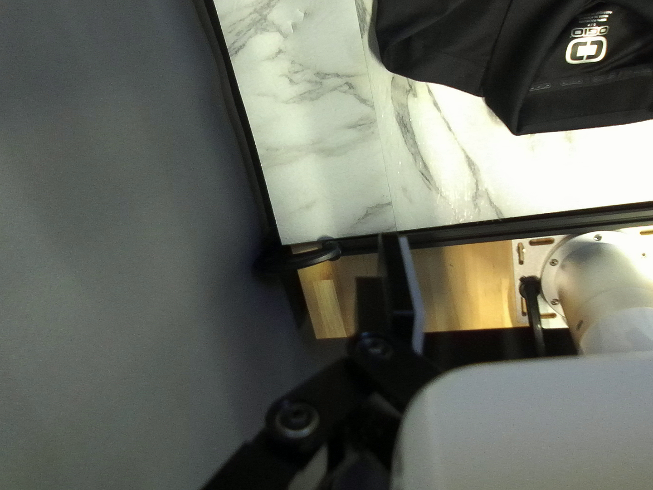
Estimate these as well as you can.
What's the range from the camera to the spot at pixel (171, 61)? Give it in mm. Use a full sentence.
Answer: From the lens, the spot at pixel (171, 61) is about 517 millimeters away.
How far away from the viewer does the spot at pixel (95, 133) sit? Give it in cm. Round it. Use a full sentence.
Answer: The camera is separated from the spot at pixel (95, 133) by 41 centimeters.
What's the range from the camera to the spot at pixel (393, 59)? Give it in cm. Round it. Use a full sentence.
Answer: The distance from the camera to the spot at pixel (393, 59) is 52 centimeters.
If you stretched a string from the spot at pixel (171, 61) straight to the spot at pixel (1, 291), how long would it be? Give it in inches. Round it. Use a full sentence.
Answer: The vector from the spot at pixel (171, 61) to the spot at pixel (1, 291) has a length of 12 inches.
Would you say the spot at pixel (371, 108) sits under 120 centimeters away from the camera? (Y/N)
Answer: Y
